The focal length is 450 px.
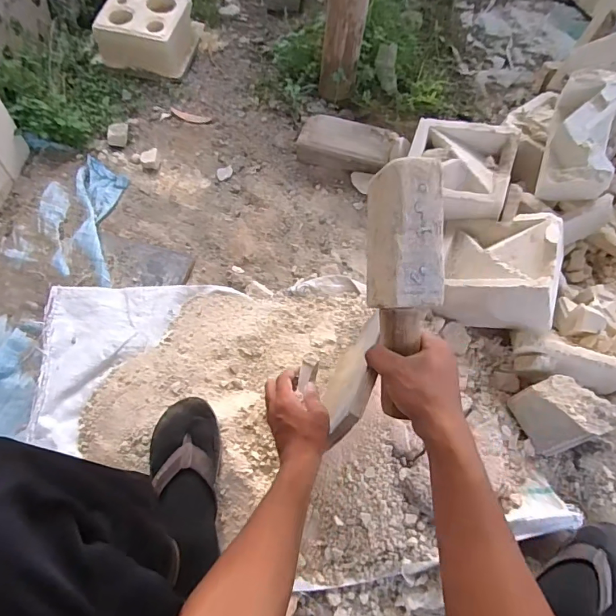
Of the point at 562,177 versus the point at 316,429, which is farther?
the point at 562,177

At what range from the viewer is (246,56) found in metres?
1.306

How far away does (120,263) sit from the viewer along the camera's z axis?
0.890m

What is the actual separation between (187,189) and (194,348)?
1.414ft

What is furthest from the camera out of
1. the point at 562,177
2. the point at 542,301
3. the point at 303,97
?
the point at 303,97

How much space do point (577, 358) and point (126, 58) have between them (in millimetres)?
1281

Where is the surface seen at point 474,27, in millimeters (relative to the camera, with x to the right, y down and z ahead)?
(469, -790, 1354)

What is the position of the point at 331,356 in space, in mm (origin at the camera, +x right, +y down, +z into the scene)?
(37, 83, 747)

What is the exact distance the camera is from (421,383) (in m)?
0.420

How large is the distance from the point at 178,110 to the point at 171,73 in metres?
0.118

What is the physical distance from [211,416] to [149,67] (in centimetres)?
100.7

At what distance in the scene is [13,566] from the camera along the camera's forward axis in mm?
222

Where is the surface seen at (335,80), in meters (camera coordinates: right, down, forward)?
(0.059, -0.509, 1.053)

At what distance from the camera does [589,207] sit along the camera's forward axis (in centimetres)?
87.2

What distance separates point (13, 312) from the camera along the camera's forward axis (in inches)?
32.09

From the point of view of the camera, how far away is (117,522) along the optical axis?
1.099ft

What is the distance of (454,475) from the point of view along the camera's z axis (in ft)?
1.236

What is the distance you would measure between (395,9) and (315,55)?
0.672ft

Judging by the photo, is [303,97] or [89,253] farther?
[303,97]

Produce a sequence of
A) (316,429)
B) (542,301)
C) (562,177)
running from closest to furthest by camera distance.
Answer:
(316,429) → (542,301) → (562,177)

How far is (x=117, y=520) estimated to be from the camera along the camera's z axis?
1.098 feet

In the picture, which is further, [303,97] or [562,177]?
[303,97]

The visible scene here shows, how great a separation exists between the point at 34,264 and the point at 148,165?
1.131 feet
